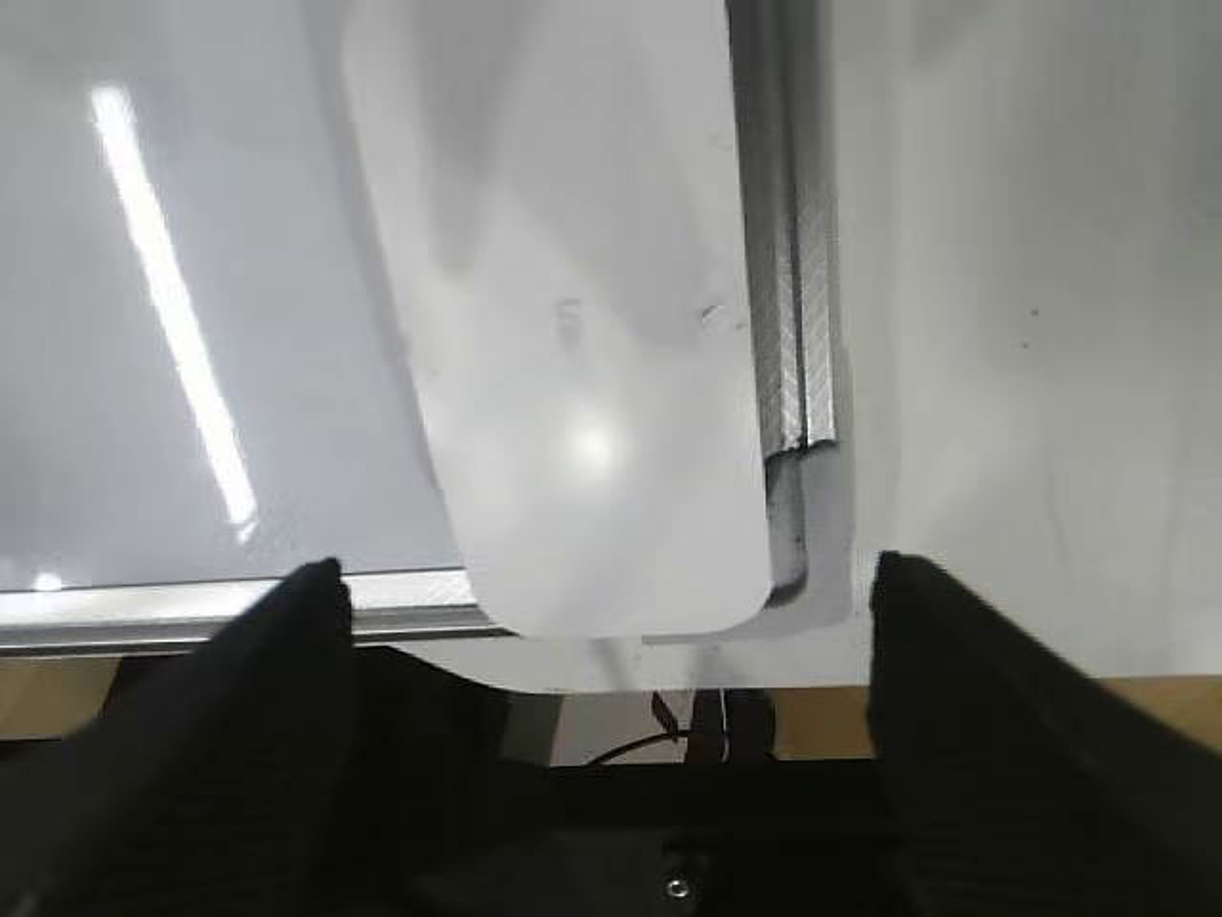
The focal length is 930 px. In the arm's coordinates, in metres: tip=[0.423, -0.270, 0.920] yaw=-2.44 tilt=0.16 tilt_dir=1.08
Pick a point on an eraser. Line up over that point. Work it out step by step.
Eraser: pixel (575, 325)
Going straight down, the gripper lands at: (646, 416)
Offset right in the picture: about -0.013 m
Offset up in the picture: about 0.017 m
Picture right, in the arm's axes = (cos(yaw), sin(yaw)) = (cos(-2.44), sin(-2.44)) = (-0.764, -0.645)
Picture up, in the arm's axes = (-sin(yaw), cos(yaw)) = (0.645, -0.764)
Move = offset right * picture right + offset up * picture up = -0.013 * (-0.764, -0.645) + 0.017 * (0.645, -0.764) = (0.021, -0.005) m
Target = tip + move = (0.423, -0.270) + (0.021, -0.005) = (0.444, -0.275) m
Distance to move = sqrt(0.021^2 + (-0.005)^2) = 0.022 m
Already lined up (within 0.02 m)? 0.022 >= 0.02, so no
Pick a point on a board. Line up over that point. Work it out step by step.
Board: pixel (193, 287)
Going straight down, the gripper lands at: (646, 416)
Offset right in the picture: about -0.101 m
Offset up in the picture: about 0.009 m
Picture right, in the arm's axes = (cos(yaw), sin(yaw)) = (cos(-2.44), sin(-2.44)) = (-0.764, -0.645)
Picture up, in the arm's axes = (-sin(yaw), cos(yaw)) = (0.645, -0.764)
Move = offset right * picture right + offset up * picture up = -0.101 * (-0.764, -0.645) + 0.009 * (0.645, -0.764) = (0.083, 0.058) m
Target = tip + move = (0.423, -0.270) + (0.083, 0.058) = (0.506, -0.212) m
Distance to move = sqrt(0.083^2 + 0.058^2) = 0.101 m
Already lined up (within 0.02 m)? 0.101 >= 0.02, so no
